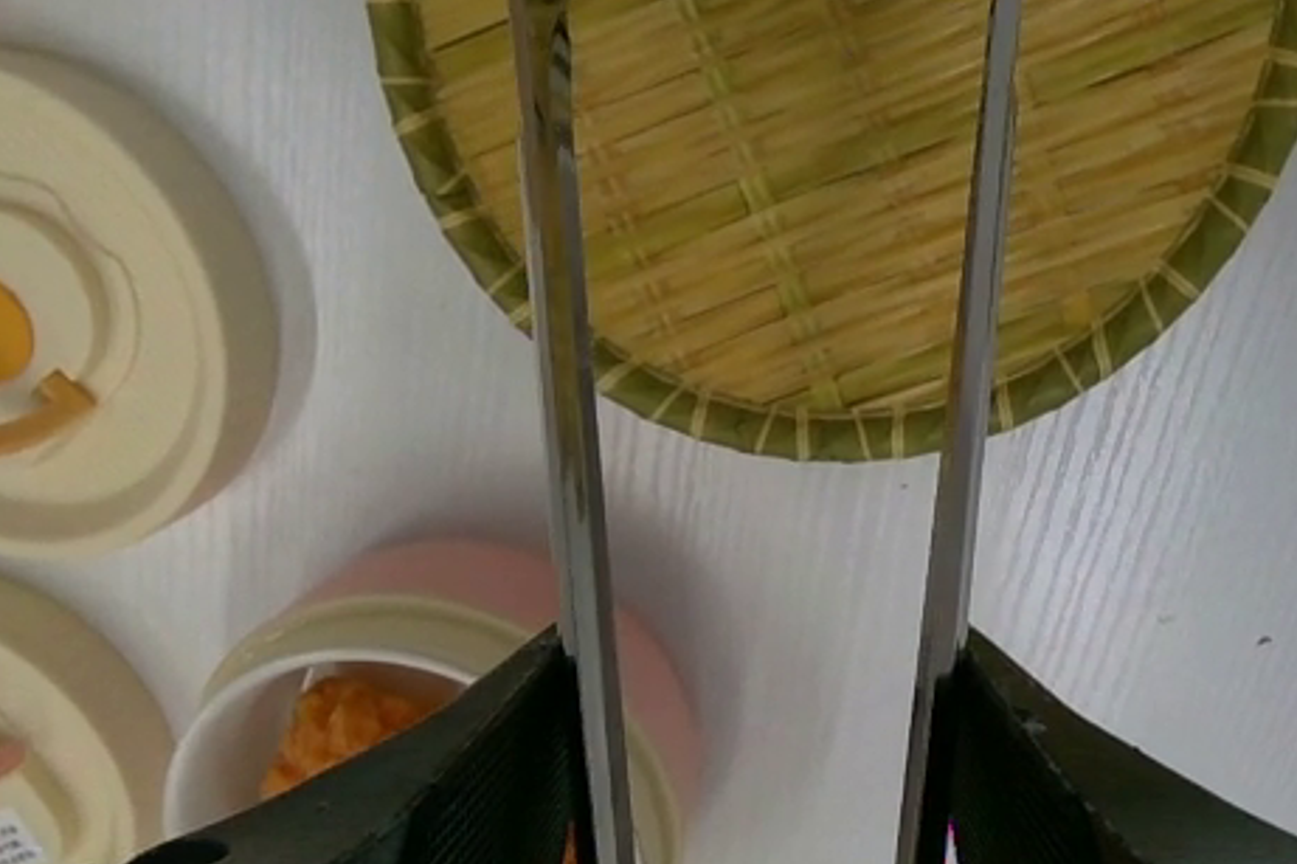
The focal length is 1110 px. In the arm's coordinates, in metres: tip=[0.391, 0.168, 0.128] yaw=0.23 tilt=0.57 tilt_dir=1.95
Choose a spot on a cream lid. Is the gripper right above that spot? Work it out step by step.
Cream lid: at (82, 333)
Spot straight below the gripper: (800, 453)
Error right in the picture ≈ -0.162 m
Error up in the picture ≈ 0.019 m
Picture right, in the arm's axes = (cos(yaw), sin(yaw)) = (cos(0.23), sin(0.23)) = (0.974, 0.228)
Picture up, in the arm's axes = (-sin(yaw), cos(yaw)) = (-0.228, 0.974)
Move = error right × picture right + error up × picture up = -0.162 × (0.974, 0.228) + 0.019 × (-0.228, 0.974) = (-0.162, -0.018) m
New position = tip + move = (0.391, 0.168) + (-0.162, -0.018) = (0.229, 0.150) m
Distance to move = √((-0.162)² + (-0.018)²) = 0.163 m
Lined up (within 0.02 m)? 0.163 ≥ 0.02, so no
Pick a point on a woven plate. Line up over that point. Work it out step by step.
Woven plate: at (775, 130)
Spot straight below the gripper: (800, 453)
Error right in the picture ≈ -0.008 m
Error up in the picture ≈ 0.064 m
Picture right, in the arm's axes = (cos(yaw), sin(yaw)) = (cos(0.23), sin(0.23)) = (0.974, 0.228)
Picture up, in the arm's axes = (-sin(yaw), cos(yaw)) = (-0.228, 0.974)
Move = error right × picture right + error up × picture up = -0.008 × (0.974, 0.228) + 0.064 × (-0.228, 0.974) = (-0.022, 0.061) m
New position = tip + move = (0.391, 0.168) + (-0.022, 0.061) = (0.369, 0.229) m
Distance to move = √((-0.022)² + 0.061²) = 0.065 m
Lined up already (within 0.02 m)? 0.065 ≥ 0.02, so no
